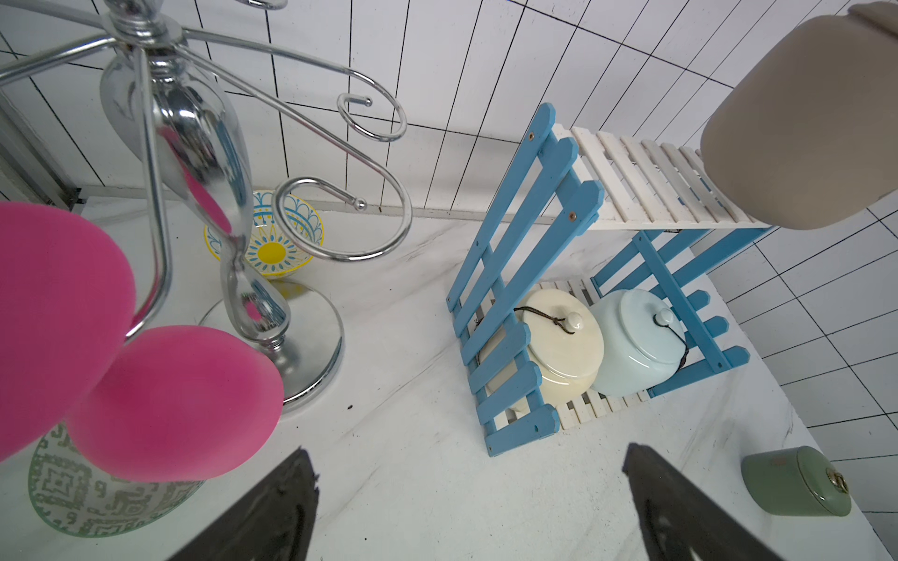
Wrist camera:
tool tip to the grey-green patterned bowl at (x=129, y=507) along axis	83 millimetres
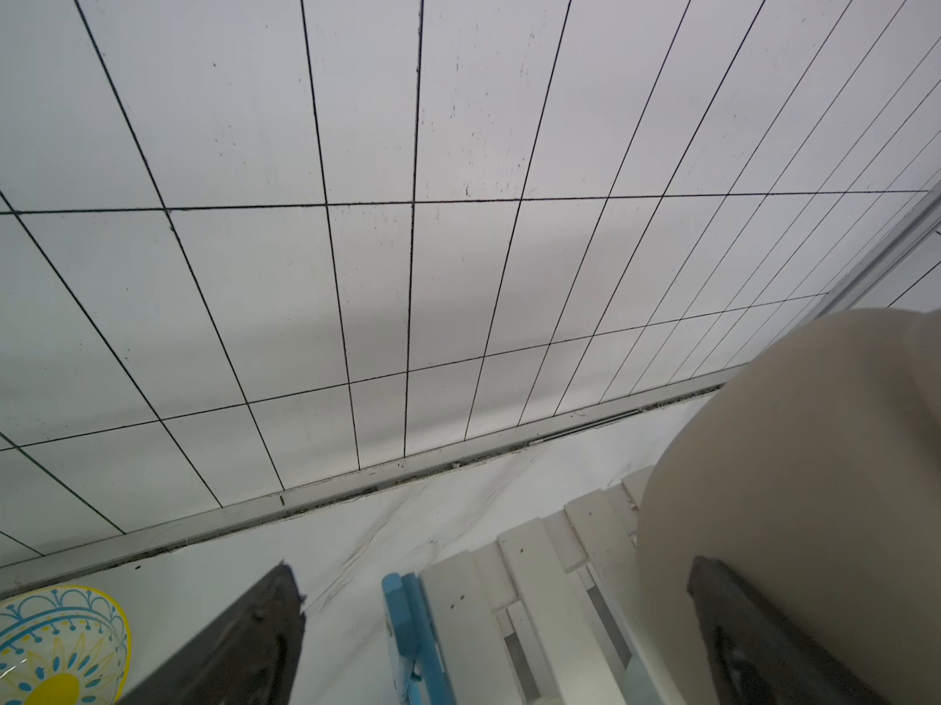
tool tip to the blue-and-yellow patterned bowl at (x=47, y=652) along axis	105 millimetres
